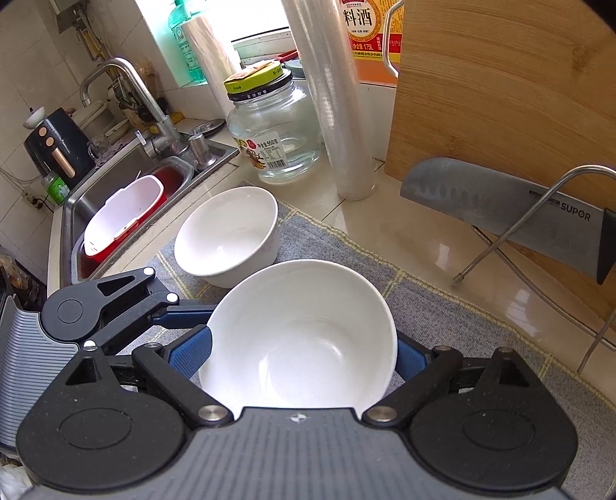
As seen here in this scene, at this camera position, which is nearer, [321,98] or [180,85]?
[321,98]

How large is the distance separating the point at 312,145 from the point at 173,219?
23.1 centimetres

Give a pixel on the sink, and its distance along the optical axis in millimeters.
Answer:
(127, 200), 548 millimeters

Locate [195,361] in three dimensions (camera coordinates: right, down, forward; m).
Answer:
(-0.044, 0.042, 0.112)

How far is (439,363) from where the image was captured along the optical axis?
0.250 ft

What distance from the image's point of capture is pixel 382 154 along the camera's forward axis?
334mm

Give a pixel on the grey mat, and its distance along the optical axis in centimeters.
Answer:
(442, 304), 21.1 centimeters

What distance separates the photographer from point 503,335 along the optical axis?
17.7 centimetres

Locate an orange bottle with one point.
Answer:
(370, 34)

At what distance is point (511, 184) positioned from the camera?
14.3 centimetres

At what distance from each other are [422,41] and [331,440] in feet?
0.795

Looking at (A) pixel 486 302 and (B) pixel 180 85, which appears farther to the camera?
(B) pixel 180 85

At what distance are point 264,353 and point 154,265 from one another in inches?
10.14

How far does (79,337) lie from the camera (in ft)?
0.393

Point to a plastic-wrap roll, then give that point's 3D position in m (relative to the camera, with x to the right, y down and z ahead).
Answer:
(331, 97), at (0.030, -0.149, 0.224)

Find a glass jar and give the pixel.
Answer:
(273, 130)

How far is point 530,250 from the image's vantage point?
152mm

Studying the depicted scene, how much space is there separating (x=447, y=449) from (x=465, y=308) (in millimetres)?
193

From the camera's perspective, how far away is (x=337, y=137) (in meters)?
0.260

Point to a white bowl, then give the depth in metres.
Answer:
[299,337], 0.156 metres

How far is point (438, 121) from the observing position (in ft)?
0.580

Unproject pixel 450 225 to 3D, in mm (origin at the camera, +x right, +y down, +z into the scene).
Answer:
(153, -39, 257)

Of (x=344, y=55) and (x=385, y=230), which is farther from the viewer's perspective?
(x=385, y=230)
